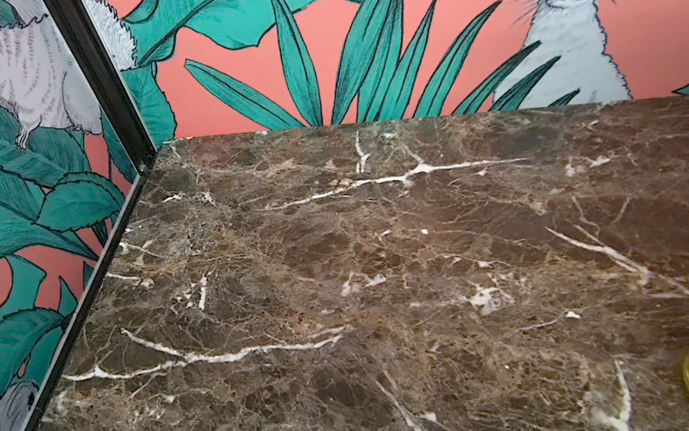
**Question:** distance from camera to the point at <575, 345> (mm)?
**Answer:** It's roughly 391 millimetres from the lens.

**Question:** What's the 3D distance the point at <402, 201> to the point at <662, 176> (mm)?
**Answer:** About 228 millimetres.

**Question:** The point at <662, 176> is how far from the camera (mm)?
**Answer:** It's 493 millimetres away.

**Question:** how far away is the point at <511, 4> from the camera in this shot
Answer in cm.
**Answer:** Roughly 51.3 centimetres.

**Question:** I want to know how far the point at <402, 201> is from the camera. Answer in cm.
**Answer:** Close to 50.2 centimetres.

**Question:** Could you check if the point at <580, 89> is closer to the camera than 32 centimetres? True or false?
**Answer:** False

